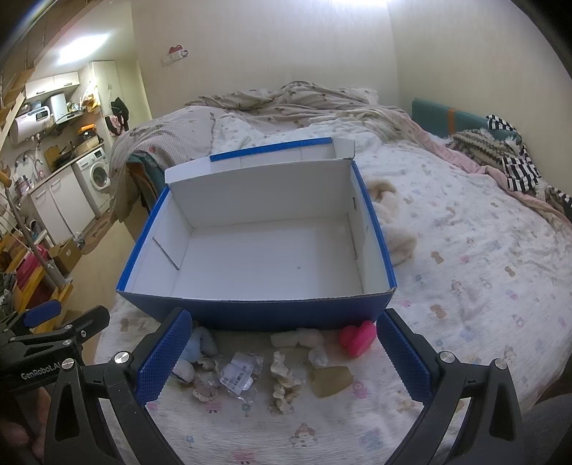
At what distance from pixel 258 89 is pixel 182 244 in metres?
1.496

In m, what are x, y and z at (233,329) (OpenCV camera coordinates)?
(-0.076, 0.139, 0.291)

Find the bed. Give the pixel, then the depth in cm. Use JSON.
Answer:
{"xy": [468, 271], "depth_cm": 29.8}

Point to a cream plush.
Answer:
(392,221)

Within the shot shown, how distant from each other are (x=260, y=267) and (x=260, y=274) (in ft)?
0.049

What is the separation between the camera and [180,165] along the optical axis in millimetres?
429

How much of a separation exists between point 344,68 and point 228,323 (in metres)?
1.915

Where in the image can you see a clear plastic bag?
[238,372]

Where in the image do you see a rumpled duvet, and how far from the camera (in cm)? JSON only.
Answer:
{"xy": [287, 101], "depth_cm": 138.1}

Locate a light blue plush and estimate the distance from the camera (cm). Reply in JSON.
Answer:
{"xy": [200, 344], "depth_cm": 24.1}

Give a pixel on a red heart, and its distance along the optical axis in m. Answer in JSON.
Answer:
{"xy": [357, 338], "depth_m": 0.235}

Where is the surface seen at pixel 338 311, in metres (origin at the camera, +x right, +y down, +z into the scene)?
(0.055, 0.082, 0.219)

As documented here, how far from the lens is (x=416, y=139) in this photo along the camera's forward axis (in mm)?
897

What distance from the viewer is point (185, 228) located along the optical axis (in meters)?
0.430

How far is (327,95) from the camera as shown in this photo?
129.0 cm

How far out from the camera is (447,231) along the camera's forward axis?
0.389 m

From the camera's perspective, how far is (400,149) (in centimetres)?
88.9

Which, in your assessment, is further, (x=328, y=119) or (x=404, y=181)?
(x=328, y=119)

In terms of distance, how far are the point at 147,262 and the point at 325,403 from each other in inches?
12.57

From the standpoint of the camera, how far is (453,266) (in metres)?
0.316

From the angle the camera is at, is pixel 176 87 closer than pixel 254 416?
No

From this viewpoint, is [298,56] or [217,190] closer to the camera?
[217,190]

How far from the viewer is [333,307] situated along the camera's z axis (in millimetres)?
210
